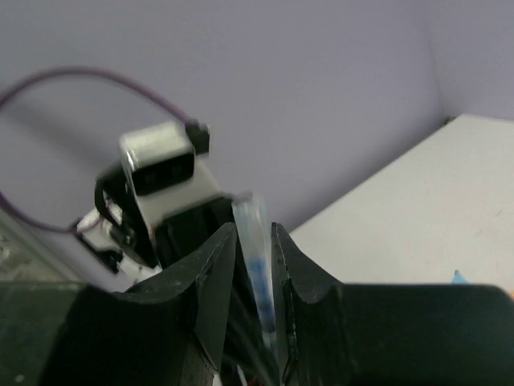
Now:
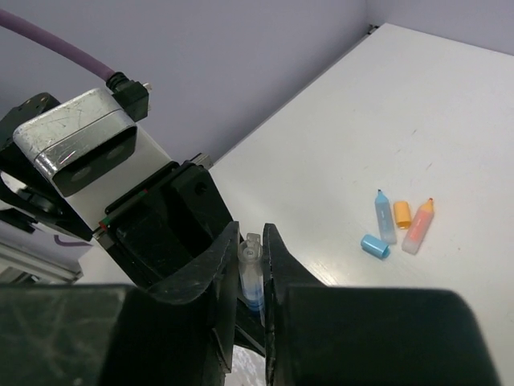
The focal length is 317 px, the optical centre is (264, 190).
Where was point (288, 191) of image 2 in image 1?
[352, 266]
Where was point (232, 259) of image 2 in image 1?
on the gripper
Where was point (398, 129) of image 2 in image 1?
[479, 209]
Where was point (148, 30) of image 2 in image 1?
[236, 113]
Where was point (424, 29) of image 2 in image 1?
[506, 116]
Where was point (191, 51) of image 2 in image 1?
[269, 131]
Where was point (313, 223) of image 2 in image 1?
hidden
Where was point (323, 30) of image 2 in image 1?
[396, 120]
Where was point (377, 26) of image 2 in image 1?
[455, 117]
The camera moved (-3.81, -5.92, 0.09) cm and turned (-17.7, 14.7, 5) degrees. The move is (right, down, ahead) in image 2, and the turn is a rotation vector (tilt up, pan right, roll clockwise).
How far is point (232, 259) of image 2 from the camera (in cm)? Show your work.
Match in image 1: it moves with the camera, so can't triangulate
Depth by eye: about 10.7 cm
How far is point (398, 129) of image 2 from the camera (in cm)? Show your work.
Match in image 1: (479, 209)
Lens distortion: small
Without the rotation = (479, 209) rotated by (17.7, -14.7, -5) degrees = (378, 99)
Shift in y = 99 - 129 = -30 px
Pixels from centre = 99 - 190 = -91 px
Depth = (focal length * move down - pixels from centre * move ahead) / shift = (317 * (-5.92) - (-91) * 0.09) / (-30) = (-1876.64 - (-8.19)) / (-30) = -1868.45 / (-30) = 62.3 cm
